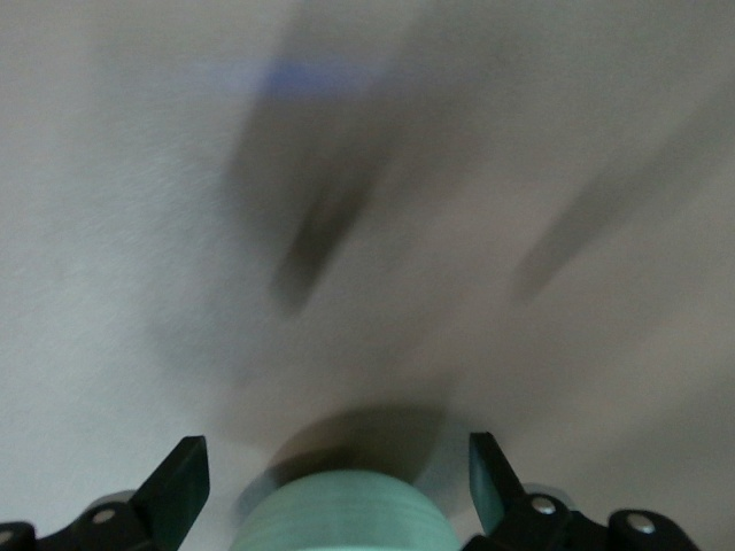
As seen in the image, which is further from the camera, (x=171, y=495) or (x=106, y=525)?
(x=171, y=495)

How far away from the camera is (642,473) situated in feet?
0.91

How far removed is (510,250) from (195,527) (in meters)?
0.26

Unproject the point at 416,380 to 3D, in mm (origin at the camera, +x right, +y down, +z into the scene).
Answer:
(22, 49, 213)

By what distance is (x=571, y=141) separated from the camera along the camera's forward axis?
147 millimetres

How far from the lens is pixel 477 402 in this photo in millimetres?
226

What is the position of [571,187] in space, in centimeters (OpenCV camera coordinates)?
(7.2, -3.2, 15.7)

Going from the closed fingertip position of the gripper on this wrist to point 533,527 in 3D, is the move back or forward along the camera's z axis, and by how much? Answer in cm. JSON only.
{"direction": "back", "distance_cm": 6.7}

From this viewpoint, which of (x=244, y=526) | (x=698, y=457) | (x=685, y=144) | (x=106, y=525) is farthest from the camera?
(x=698, y=457)

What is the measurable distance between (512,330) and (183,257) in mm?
140

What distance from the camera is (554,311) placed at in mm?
192

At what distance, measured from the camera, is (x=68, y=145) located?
0.453ft

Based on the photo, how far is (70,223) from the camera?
15.4 cm

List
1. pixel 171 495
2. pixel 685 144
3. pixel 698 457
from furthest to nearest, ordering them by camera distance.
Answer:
pixel 698 457, pixel 685 144, pixel 171 495

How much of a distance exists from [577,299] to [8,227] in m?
0.22

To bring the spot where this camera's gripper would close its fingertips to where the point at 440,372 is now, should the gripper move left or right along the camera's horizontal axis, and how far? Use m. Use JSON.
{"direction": "right", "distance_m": 0.044}

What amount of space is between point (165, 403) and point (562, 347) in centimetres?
18.9

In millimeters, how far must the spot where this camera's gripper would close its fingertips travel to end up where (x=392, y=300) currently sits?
57

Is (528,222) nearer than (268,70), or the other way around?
(268,70)

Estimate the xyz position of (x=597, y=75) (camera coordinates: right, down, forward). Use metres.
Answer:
(0.070, -0.062, 0.135)

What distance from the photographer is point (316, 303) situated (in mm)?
181

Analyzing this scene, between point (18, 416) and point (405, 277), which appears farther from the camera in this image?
point (18, 416)

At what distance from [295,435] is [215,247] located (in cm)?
11.9

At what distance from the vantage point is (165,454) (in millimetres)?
234

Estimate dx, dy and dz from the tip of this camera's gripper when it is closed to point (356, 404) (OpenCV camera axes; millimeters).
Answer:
(4, 4, 57)

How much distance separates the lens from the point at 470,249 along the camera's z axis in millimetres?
170

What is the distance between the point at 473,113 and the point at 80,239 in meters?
0.14
